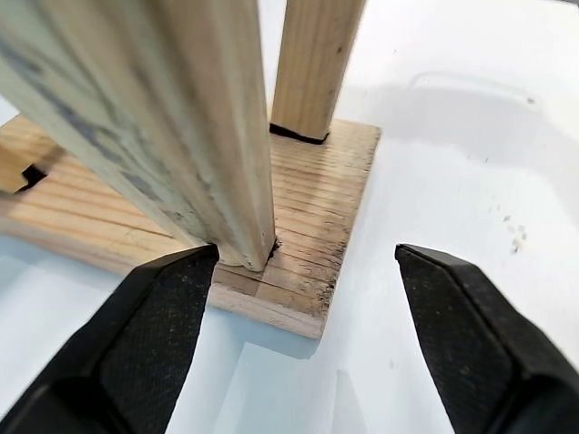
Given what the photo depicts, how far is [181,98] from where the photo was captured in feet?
0.134

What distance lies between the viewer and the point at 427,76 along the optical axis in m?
0.269

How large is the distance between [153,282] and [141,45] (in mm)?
48

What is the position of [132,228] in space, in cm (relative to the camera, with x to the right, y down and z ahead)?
(-7.4, 0.6, 13.3)

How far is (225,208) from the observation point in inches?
2.76

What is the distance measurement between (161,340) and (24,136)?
0.579 ft

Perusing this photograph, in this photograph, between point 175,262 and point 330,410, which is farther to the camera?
point 330,410

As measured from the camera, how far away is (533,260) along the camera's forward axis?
0.152 m

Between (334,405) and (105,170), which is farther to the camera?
(334,405)

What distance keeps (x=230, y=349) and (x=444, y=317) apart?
99 mm

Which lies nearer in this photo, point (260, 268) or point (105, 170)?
point (105, 170)

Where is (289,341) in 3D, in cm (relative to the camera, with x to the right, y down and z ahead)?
(0.0, 6.1, 13.1)

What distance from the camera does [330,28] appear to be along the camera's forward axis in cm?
13.9

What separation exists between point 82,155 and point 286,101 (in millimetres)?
126

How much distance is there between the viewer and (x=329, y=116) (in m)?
0.170

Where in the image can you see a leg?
(182, 116)

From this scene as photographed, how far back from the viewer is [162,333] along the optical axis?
64 mm

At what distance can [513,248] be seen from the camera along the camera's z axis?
157 mm
